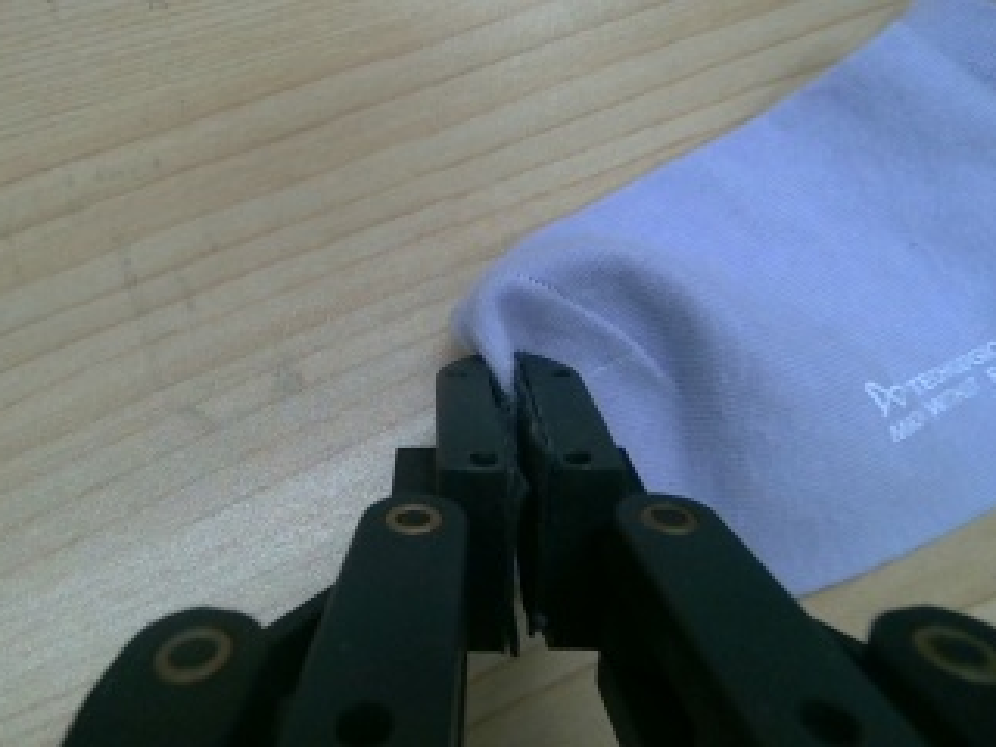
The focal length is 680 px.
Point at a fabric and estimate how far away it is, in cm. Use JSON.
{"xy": [810, 303], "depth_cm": 10.5}
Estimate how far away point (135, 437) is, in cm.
11.5
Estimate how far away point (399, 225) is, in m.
0.130
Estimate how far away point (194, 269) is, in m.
0.125
